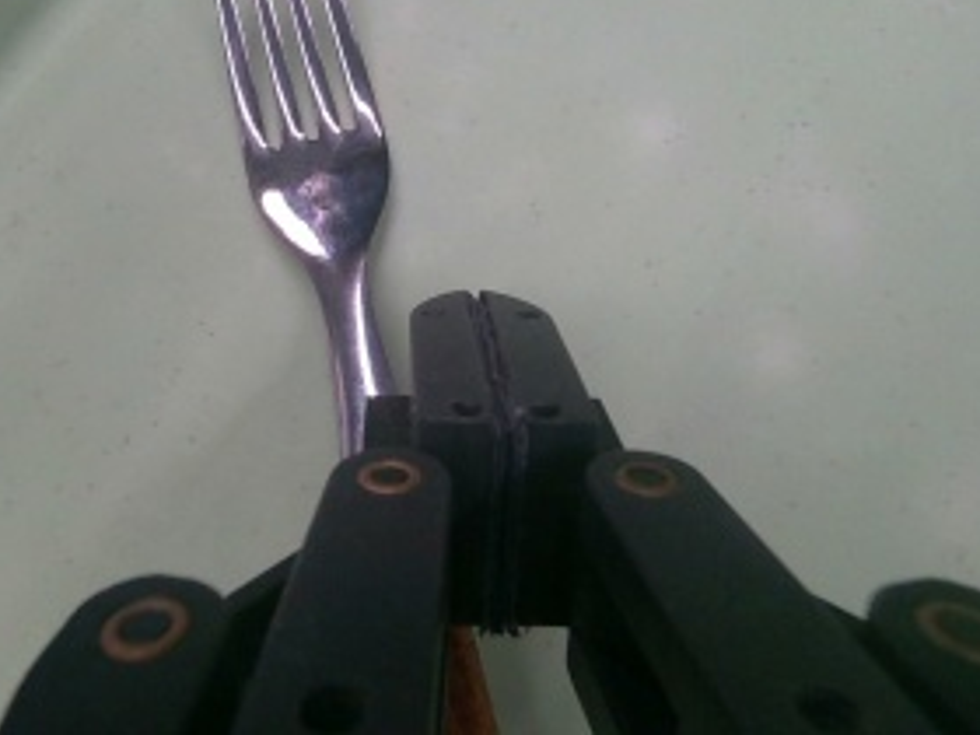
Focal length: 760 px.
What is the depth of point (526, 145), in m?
0.13
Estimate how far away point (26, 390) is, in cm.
12.5
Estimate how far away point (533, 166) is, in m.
0.13
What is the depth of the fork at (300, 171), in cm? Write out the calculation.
True size ≈ 2.4 cm
Opposite edges: (248, 182), (385, 154)
Apparent size = sqrt((385 - 248)^2 + (182 - 154)^2) = 140 px
Distance = focal length * true size / apparent size = 760 * 2.4 / 140 = 13.0 cm
